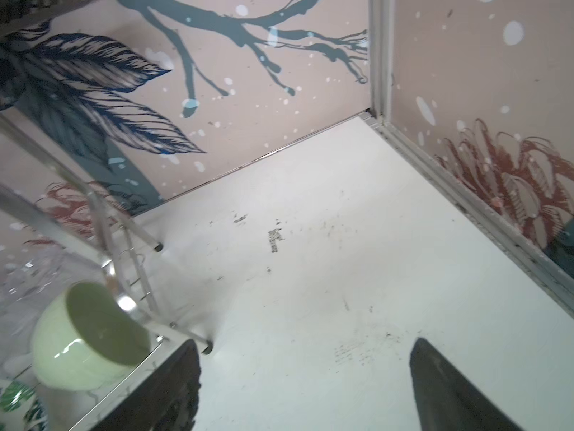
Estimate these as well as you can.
> Could you estimate how far pixel [510, 203] is from the camera? Round it. Tell me briefly.
Close to 35 cm.
> how far between pixel [540, 205] and pixel [353, 30]
Round it. Tell me briefly.
44 cm
> What's the camera depth reading for pixel [525, 126]? Round it. Answer in a sentence.
It's 28 cm away.
> For this image, is the camera closer to pixel [269, 94] or not, when compared with pixel [540, 205]? Yes or no?
no
> I'm wondering how far pixel [525, 126] is from pixel [269, 94]. Round it. Answer in a sentence.
I'd say 44 cm.
> how about pixel [529, 319], is it farther than 11 cm from the camera
Yes or no?
yes
> depth of pixel [353, 30]
Round it. Answer in a sentence.
It's roughly 48 cm from the lens.
> How far away from the viewer does pixel [239, 273] sit? Round it. Tell me briefly.
Roughly 41 cm from the viewpoint.
